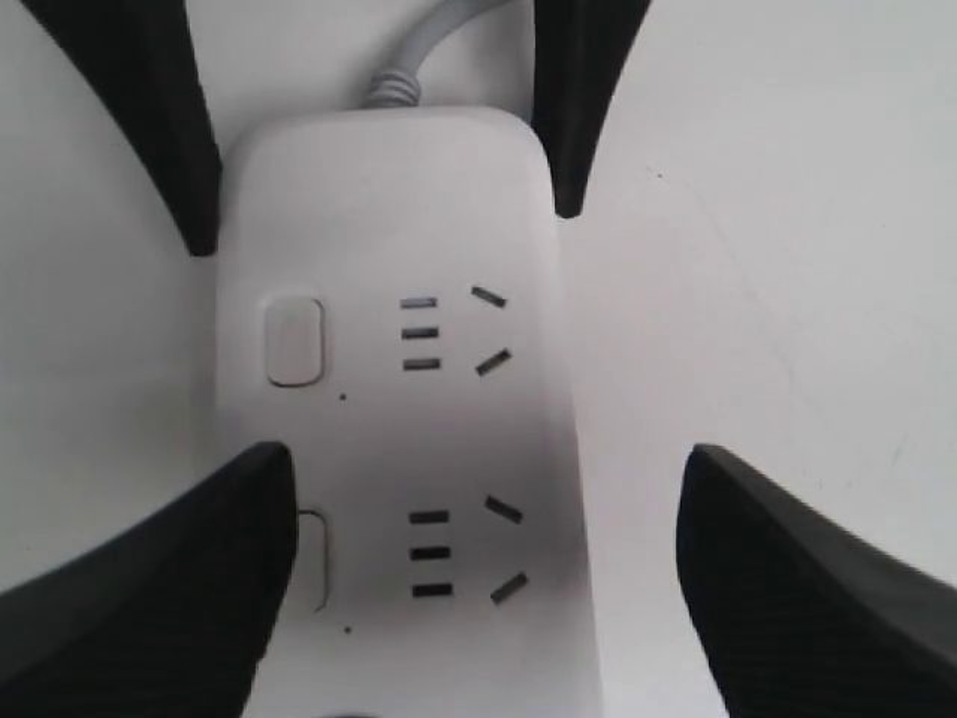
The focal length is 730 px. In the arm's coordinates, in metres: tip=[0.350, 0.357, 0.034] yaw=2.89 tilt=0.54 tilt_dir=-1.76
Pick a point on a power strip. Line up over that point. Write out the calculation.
Power strip: at (391, 302)
Going straight down, the gripper lands at: (487, 525)
Error right in the picture ≈ -0.019 m
Error up in the picture ≈ 0.044 m
Picture right, in the arm's axes = (cos(yaw), sin(yaw)) = (cos(2.89), sin(2.89)) = (-0.969, 0.249)
Picture up, in the arm's axes = (-sin(yaw), cos(yaw)) = (-0.249, -0.969)
Move = error right · picture right + error up · picture up = -0.019 · (-0.969, 0.249) + 0.044 · (-0.249, -0.969) = (0.007, -0.047) m
New position = tip + move = (0.350, 0.357) + (0.007, -0.047) = (0.357, 0.310) m
Distance to move = √(0.007² + (-0.047)²) = 0.048 m
Lined up already (within 0.02 m)? 0.048 ≥ 0.02, so no
